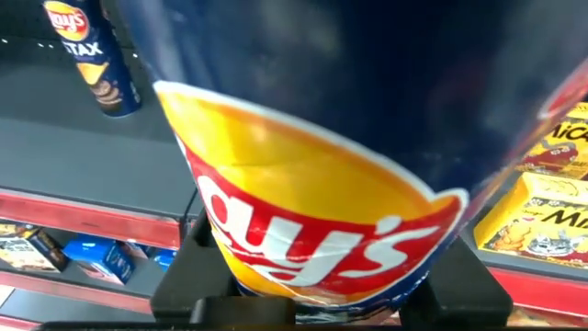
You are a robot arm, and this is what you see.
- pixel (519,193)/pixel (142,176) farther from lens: Pixel (142,176)
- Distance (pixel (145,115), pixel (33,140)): 157 mm
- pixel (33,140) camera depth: 442 mm
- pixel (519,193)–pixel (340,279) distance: 313 mm
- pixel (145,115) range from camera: 492 mm
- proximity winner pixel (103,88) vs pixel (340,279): Pixel (340,279)
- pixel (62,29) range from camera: 421 mm
